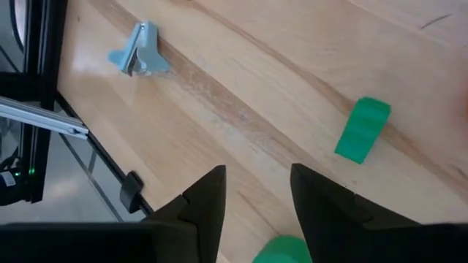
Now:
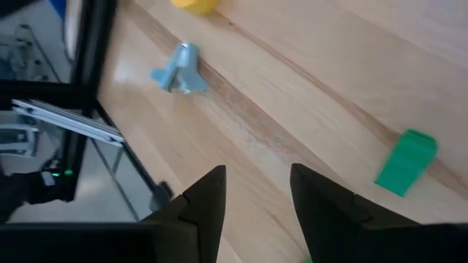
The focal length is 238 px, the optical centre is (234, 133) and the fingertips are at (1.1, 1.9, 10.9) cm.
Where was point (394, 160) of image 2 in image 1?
[352, 129]
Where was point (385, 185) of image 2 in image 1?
[345, 154]
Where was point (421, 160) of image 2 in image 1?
[375, 126]
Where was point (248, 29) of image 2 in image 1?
[207, 4]
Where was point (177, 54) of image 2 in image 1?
[136, 34]
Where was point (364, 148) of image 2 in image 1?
[324, 119]
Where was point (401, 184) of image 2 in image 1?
[359, 152]
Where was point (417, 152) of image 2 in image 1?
[371, 117]
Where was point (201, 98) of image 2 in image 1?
[163, 80]
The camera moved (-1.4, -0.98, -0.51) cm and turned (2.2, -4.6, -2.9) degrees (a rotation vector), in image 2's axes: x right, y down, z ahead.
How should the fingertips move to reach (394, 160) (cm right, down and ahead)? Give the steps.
Same point in image 1: (352, 129)
Lens distortion: small, but there's too little parallax to triangulate reliably
Depth ≈ 13.4 cm
Right of the camera = (x − centre x) × depth ÷ focal length = (394 − 234) × 13.4 ÷ 238 = 9.0 cm
Down from the camera = (y − centre y) × depth ÷ focal length = (160 − 133) × 13.4 ÷ 238 = 1.5 cm
Offset = (right, down, depth) − fingertips = (9.0, 1.5, 13.4) − (1.1, 1.9, 10.9) = (7.9, -0.4, 2.5) cm
Is that point where the fingertips would close? no
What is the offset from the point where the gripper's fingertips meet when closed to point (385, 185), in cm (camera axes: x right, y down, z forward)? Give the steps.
Same point in image 1: (345, 154)
Lens distortion: small, but there's too little parallax to triangulate reliably
Depth ≈ 14.3 cm
Right of the camera = (x − centre x) × depth ÷ focal length = (385 − 234) × 14.3 ÷ 238 = 9.1 cm
Down from the camera = (y − centre y) × depth ÷ focal length = (185 − 133) × 14.3 ÷ 238 = 3.1 cm
Offset = (right, down, depth) − fingertips = (9.1, 3.1, 14.3) − (1.1, 1.9, 10.9) = (8.0, 1.2, 3.4) cm
Is that point where the fingertips would close? no
